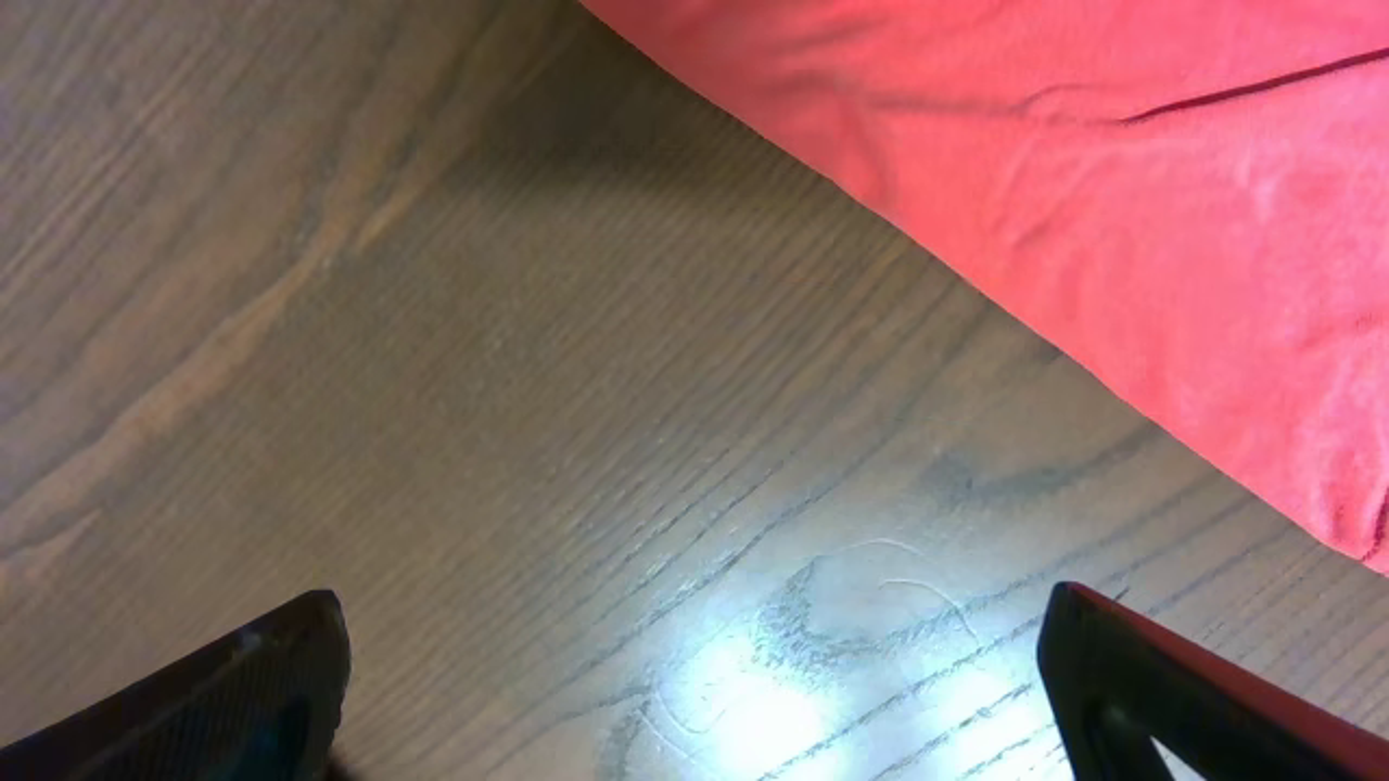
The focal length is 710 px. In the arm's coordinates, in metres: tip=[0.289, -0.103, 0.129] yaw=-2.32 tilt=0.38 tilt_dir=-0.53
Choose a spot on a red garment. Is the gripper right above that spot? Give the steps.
Red garment: at (1120, 150)
Where the gripper would land: (726, 469)
Offset right in the image ≈ 0.119 m
Offset up in the image ≈ 0.100 m
Image right, in the arm's axes = (cos(yaw), sin(yaw)) = (cos(-2.32), sin(-2.32)) = (-0.681, -0.732)
Image up, in the arm's axes = (-sin(yaw), cos(yaw)) = (0.732, -0.681)
Move = offset right · image right + offset up · image up = 0.119 · (-0.681, -0.732) + 0.100 · (0.732, -0.681) = (-0.008, -0.155) m
Goal = tip + move = (0.289, -0.103) + (-0.008, -0.155) = (0.281, -0.258) m
Length of the move = √((-0.008)² + (-0.155)²) = 0.155 m
Lined up (within 0.02 m)? 0.155 ≥ 0.02, so no
